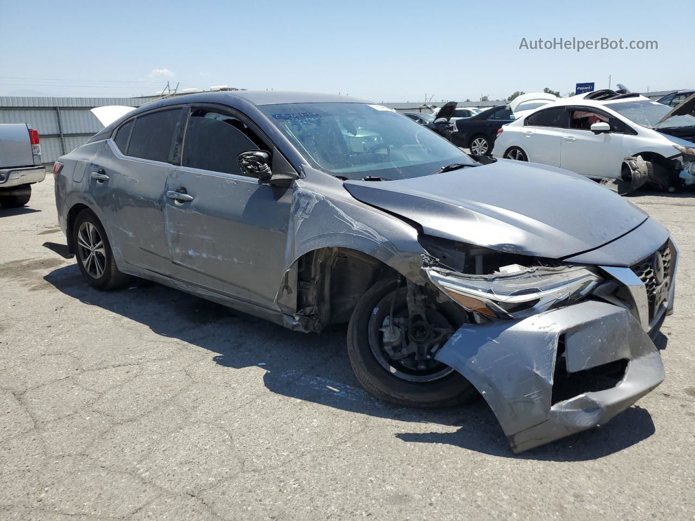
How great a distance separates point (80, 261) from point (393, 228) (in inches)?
147

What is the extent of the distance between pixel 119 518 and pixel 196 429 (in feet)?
2.31

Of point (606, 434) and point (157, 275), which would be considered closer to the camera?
point (606, 434)

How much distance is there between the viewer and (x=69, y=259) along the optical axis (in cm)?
688

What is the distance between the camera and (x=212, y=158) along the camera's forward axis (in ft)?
13.8

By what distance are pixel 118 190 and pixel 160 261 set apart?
0.78m

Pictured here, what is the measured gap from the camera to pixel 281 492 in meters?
2.54

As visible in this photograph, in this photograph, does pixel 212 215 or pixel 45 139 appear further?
pixel 45 139

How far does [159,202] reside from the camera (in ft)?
14.5

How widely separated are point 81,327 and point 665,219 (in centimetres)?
703

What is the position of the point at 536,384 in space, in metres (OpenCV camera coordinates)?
(0.81, 0.53, 2.57)

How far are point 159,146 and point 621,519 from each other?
3951 mm

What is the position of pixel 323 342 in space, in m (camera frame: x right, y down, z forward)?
(-0.16, 0.57, 4.15)

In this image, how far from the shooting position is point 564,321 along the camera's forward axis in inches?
104

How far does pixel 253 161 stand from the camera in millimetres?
3645

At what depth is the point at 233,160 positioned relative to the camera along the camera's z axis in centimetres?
405

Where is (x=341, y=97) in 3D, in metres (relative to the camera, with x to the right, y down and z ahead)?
(-0.05, -1.28, 4.71)

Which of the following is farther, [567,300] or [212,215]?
[212,215]

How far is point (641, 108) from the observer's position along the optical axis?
10344mm

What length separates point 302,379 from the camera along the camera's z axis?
11.9ft

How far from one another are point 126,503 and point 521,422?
67.8 inches

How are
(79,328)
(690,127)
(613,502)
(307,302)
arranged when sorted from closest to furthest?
(613,502), (307,302), (79,328), (690,127)

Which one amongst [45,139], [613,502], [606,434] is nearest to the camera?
[613,502]
